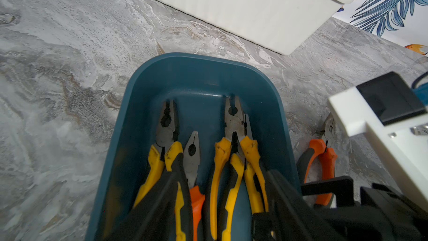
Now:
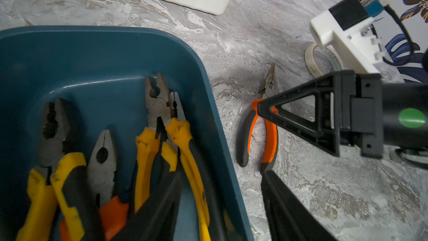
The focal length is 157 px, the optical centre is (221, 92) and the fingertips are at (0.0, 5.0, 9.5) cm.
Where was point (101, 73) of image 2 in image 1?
[196, 87]
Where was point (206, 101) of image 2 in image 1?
[279, 129]
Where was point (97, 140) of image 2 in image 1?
[190, 137]
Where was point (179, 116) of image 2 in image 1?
[248, 135]
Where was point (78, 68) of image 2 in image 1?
[183, 81]
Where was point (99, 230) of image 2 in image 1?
[190, 206]
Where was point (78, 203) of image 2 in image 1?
[180, 180]
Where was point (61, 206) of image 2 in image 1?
[170, 178]
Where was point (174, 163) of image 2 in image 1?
[241, 174]
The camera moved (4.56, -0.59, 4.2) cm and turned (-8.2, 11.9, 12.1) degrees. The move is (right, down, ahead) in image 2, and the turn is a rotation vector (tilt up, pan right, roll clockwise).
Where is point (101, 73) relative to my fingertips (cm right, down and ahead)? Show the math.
Same point in image 1: (196, 87)
Lens distortion: small
With the camera's turn undone = (196, 87) rotated by (8.2, -11.9, -12.1) degrees = (158, 73)
Parallax in x = 158 - 101 = 57 px
Pixels from centre = 158 - 221 = -63 px
Depth = (focal length × move right - pixels from centre × move ahead) / parallax = (157 × 4.56 - (-63) × 4.2) / 57 = (715.92 - (-264.6)) / 57 = 980.52 / 57 = 17.2 cm
Right of the camera ≈ -13.2 cm
Down from the camera ≈ -1.9 cm
From the fingertips = (right, down, depth) - fingertips = (-13.2, -1.9, 17.2) - (0.0, 5.0, 9.5) = (-13.2, -6.9, 7.7) cm
Would the fingertips close on that exact spot? no
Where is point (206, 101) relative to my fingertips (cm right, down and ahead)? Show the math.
Same point in image 1: (279, 129)
Lens distortion: small
With the camera's turn undone = (279, 129) rotated by (8.2, -11.9, -12.1) degrees = (247, 96)
Parallax in x = 247 - 206 = 41 px
Pixels from centre = 247 - 221 = 26 px
Depth = (focal length × move right - pixels from centre × move ahead) / parallax = (157 × 4.56 - 26 × 4.2) / 41 = (715.92 - 109.2) / 41 = 606.72 / 41 = 14.8 cm
Right of the camera = (x - centre x) × depth / focal length = (206 - 221) × 14.8 / 157 = -1.4 cm
Down from the camera = (y - centre y) × depth / focal length = (101 - 92) × 14.8 / 157 = 0.8 cm
From the fingertips = (right, down, depth) - fingertips = (-1.4, 0.8, 14.8) - (0.0, 5.0, 9.5) = (-1.4, -4.2, 5.3) cm
Would the fingertips close on that exact spot? no
